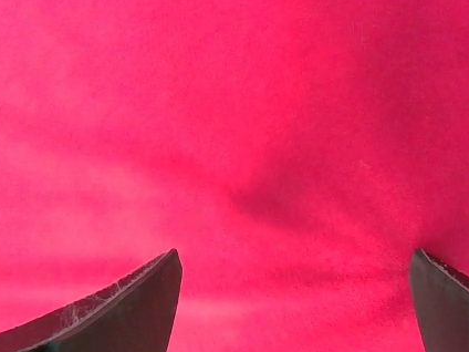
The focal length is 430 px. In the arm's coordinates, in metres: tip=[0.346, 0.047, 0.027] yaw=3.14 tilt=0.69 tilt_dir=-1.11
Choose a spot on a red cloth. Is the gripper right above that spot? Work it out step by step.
Red cloth: at (293, 111)
Going straight down, the gripper lands at: (304, 253)
Gap right in the picture ≈ -0.005 m
Gap up in the picture ≈ 0.051 m
Picture right, in the arm's axes = (cos(yaw), sin(yaw)) = (cos(3.14), sin(3.14)) = (-1.000, 0.002)
Picture up, in the arm's axes = (-sin(yaw), cos(yaw)) = (-0.002, -1.000)
Move = gap right · picture right + gap up · picture up = -0.005 · (-1.000, 0.002) + 0.051 · (-0.002, -1.000) = (0.005, -0.051) m
Target = tip + move = (0.346, 0.047) + (0.005, -0.051) = (0.351, -0.004) m
Distance to move = √(0.005² + (-0.051)²) = 0.051 m
Lined up (within 0.02 m)? 0.051 ≥ 0.02, so no
